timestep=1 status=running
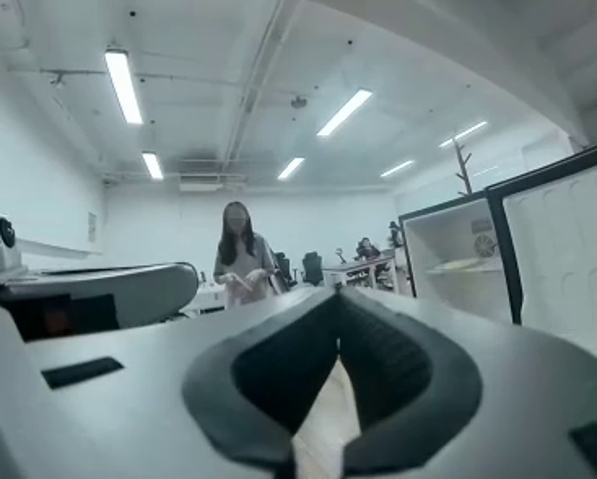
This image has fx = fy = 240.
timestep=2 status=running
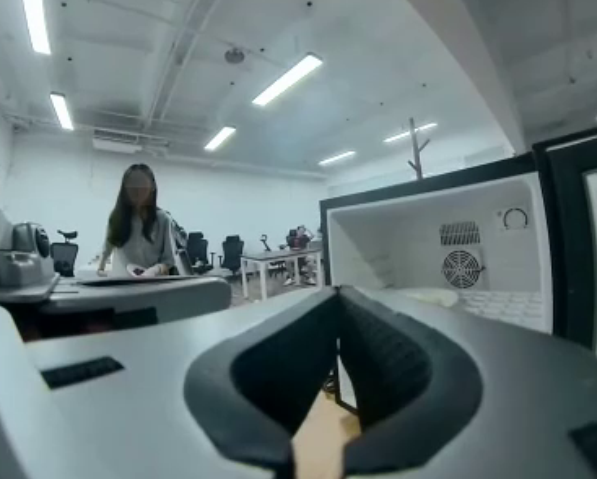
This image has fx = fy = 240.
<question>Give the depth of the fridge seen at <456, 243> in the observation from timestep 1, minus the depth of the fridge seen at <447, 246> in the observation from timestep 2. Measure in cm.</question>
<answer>36 cm</answer>
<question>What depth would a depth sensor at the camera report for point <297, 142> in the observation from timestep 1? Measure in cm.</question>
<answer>489 cm</answer>
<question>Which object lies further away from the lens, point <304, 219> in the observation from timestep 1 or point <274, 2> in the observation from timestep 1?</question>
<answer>Point <304, 219> in the observation from timestep 1</answer>
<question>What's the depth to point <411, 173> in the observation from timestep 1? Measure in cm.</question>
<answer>547 cm</answer>
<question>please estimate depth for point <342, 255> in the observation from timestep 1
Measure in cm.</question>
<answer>585 cm</answer>
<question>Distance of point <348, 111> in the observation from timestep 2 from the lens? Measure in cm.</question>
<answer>443 cm</answer>
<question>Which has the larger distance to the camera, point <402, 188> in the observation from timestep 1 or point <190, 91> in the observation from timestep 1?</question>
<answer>Point <402, 188> in the observation from timestep 1</answer>
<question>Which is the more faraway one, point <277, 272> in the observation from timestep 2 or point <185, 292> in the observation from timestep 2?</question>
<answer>Point <277, 272> in the observation from timestep 2</answer>
